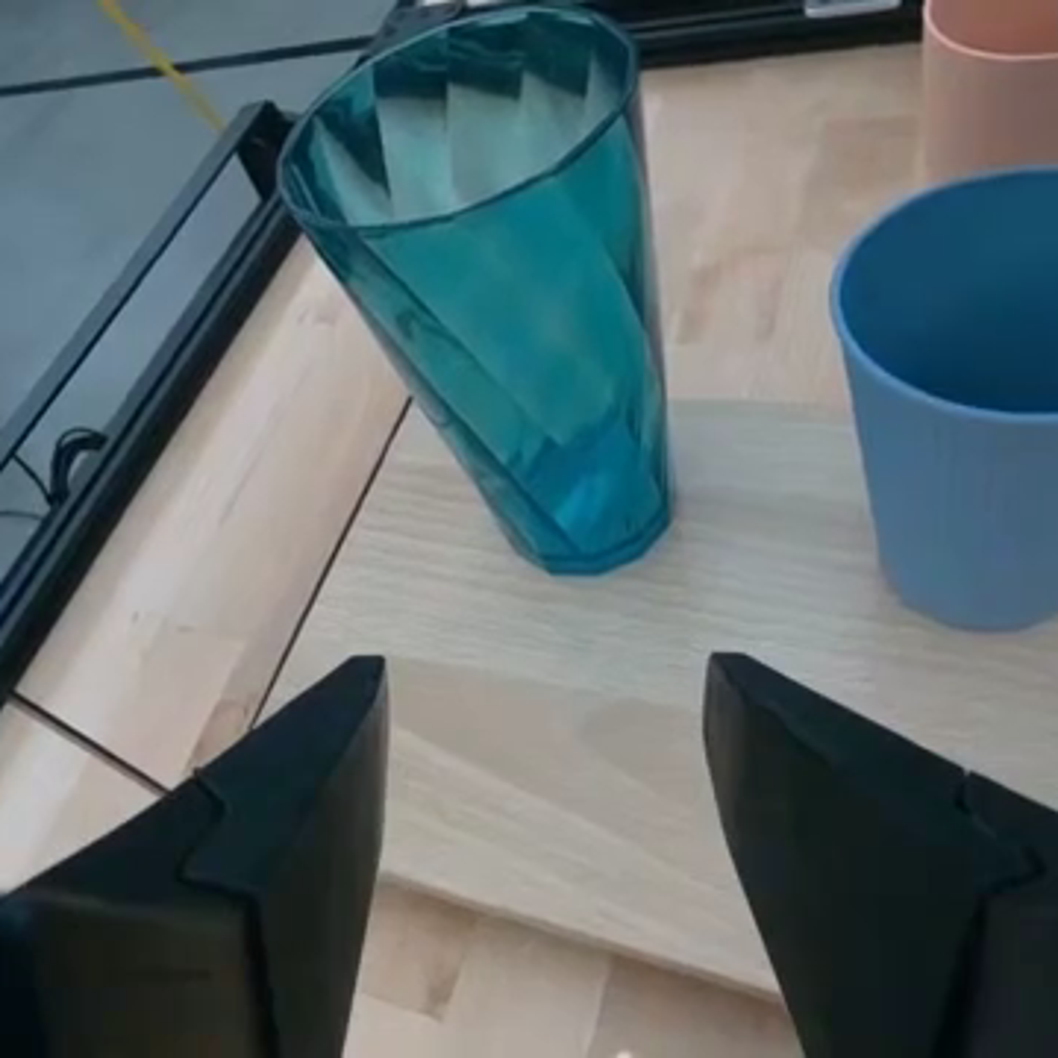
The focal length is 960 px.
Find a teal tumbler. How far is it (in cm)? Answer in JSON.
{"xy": [465, 151], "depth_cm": 26.6}
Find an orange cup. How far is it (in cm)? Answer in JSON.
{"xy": [994, 63], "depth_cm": 29.1}
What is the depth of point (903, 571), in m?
0.267
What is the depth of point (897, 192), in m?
0.453
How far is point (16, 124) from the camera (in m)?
3.119
